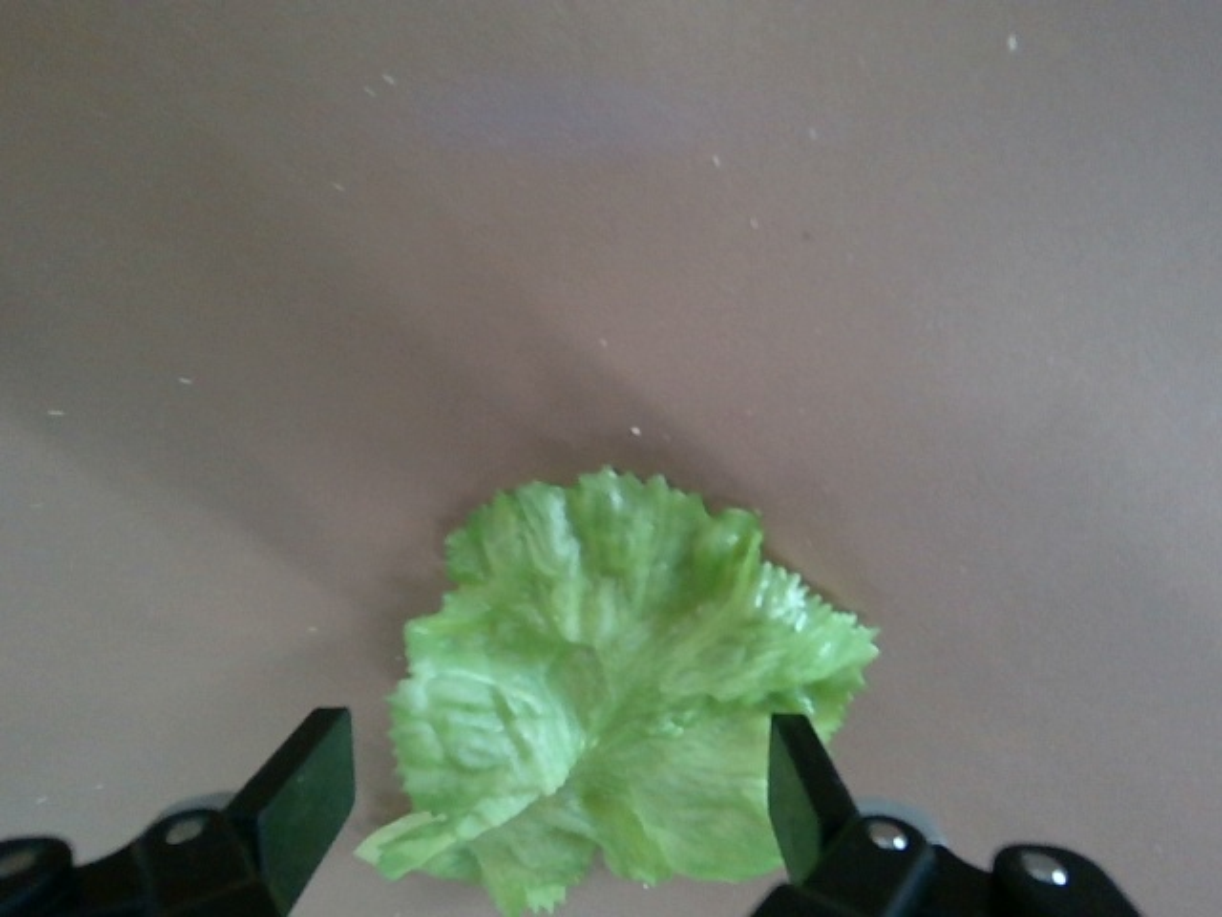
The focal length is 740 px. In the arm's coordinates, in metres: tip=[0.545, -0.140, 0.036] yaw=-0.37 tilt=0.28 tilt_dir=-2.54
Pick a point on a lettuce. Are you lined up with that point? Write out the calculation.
Lettuce: at (604, 667)
Going straight down, the gripper lands at: (590, 657)
Error right in the image ≈ 0.003 m
Error up in the image ≈ -0.003 m
Image right, in the arm's axes = (cos(yaw), sin(yaw)) = (cos(-0.37), sin(-0.37)) = (0.932, -0.362)
Image up, in the arm's axes = (-sin(yaw), cos(yaw)) = (0.362, 0.932)
Move = error right × image right + error up × image up = 0.003 × (0.932, -0.362) + (-0.003) × (0.362, 0.932) = (0.002, -0.004) m
New position = tip + move = (0.545, -0.140) + (0.002, -0.004) = (0.547, -0.144) m
Distance to move = √(0.002² + (-0.004)²) = 0.004 m
Lined up (within 0.02 m)? 0.004 < 0.02, so yes
